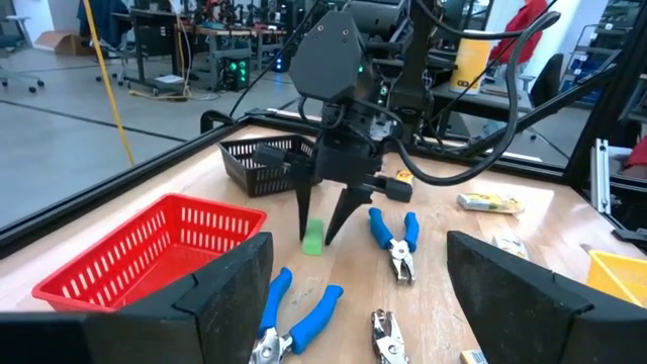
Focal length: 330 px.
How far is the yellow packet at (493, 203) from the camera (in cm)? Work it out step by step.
Actual size ~ 10.2 cm
Opposite edges: (457, 199), (521, 206)
Size in the image = sqrt((521 - 457)**2 + (206 - 199)**2) = 64 px
Depth = focal length * actual size / size in the image = 330 * 10.2 / 64 = 52.6 cm
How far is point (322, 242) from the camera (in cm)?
39.6
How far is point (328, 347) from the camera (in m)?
0.272
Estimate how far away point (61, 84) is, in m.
4.083
